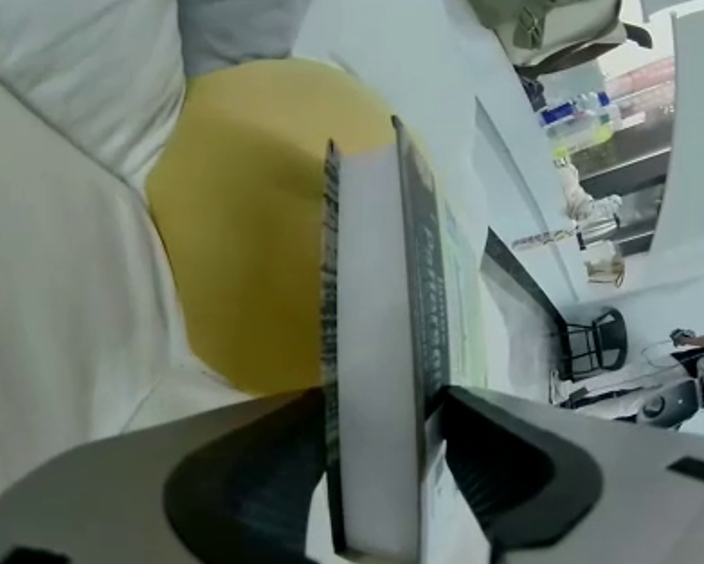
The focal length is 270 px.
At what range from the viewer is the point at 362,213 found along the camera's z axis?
0.329ft

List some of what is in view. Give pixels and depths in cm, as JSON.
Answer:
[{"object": "book", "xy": [379, 323], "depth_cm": 9.3}]

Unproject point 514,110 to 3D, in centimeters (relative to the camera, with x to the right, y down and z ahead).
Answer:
(34.6, -37.0, 45.8)

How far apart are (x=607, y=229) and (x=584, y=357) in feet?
6.018

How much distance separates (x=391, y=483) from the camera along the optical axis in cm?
7.9

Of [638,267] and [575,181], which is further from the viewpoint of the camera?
[638,267]

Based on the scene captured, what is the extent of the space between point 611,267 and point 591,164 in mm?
809

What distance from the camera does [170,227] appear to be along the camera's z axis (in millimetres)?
159

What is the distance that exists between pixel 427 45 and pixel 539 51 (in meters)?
0.252

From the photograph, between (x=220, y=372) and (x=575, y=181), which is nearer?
(x=220, y=372)

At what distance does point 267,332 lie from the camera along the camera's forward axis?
0.603 feet

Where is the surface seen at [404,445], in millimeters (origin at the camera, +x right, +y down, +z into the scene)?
(16, 53, 81)

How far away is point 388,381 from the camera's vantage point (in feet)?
0.286

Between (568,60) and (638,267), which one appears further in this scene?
(638,267)

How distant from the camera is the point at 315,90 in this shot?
0.738 ft

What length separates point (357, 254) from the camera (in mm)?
99

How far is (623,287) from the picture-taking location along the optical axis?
1.358 meters

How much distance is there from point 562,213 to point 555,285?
2.951 feet
